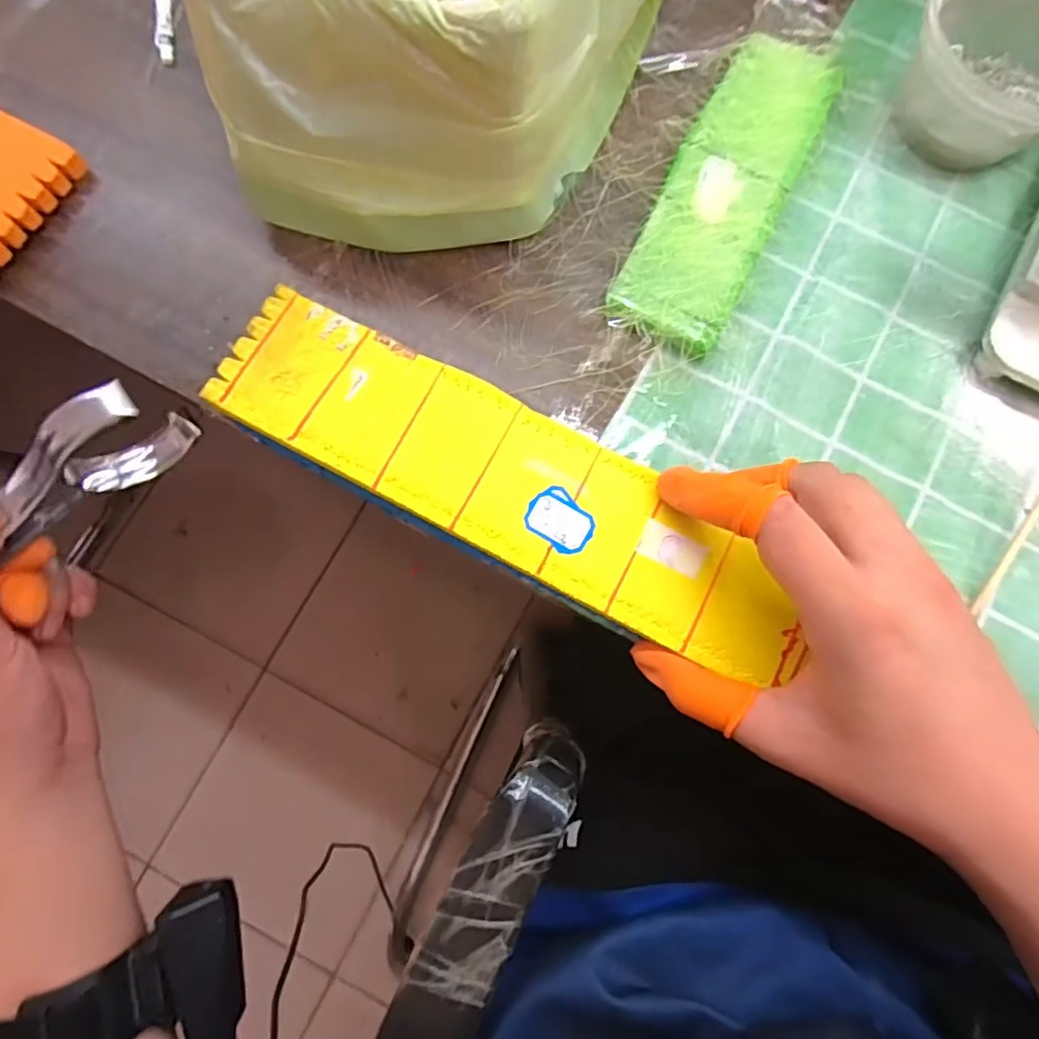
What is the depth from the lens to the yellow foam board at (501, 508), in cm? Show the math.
Opposite edges: (238, 337), (802, 646)
Physical size across the view ≈ 27.7 cm
Size in pixels = √((802 − 238)² + (646 − 337)²) = 643 px
Focal length ≈ 610 px
Depth = focal length × physical size ÷ size in pixels = 610 × 27.7 ÷ 643 = 26.3 cm
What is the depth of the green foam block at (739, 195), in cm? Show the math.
Opposite edges: (798, 45), (652, 337)
Physical size across the view ≈ 16.6 cm
Size in pixels = √((798 − 652)² + (337 − 45)²) = 326 px
Depth = focal length × physical size ÷ size in pixels = 610 × 16.6 ÷ 326 = 31.1 cm
